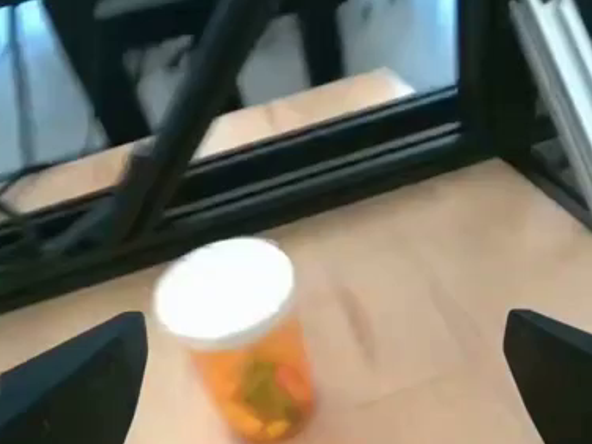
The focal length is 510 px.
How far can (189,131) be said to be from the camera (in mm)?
256

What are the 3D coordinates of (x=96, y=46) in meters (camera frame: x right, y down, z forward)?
(-0.260, -0.228, 0.667)

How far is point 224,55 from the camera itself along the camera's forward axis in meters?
0.250

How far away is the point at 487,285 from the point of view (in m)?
0.224

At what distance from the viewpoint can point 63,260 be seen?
271 mm

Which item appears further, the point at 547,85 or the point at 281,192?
the point at 281,192

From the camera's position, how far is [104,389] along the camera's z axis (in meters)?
0.085

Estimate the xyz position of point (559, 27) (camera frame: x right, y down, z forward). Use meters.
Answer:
(0.120, -0.089, 0.239)

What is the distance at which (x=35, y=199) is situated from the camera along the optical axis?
14.93 inches

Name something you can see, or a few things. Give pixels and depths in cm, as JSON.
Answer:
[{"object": "orange bottle", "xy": [241, 358], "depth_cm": 15.4}, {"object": "pale wood table", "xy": [436, 337], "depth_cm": 20.6}]

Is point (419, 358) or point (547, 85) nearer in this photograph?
point (419, 358)

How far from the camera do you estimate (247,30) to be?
247 mm

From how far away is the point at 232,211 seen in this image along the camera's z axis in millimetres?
285

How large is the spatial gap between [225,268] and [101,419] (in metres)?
0.083

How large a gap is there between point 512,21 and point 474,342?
159 millimetres

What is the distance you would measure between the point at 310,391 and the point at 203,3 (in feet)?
1.821

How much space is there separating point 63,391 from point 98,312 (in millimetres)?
202

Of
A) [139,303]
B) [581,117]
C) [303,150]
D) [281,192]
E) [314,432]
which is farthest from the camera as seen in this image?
[303,150]
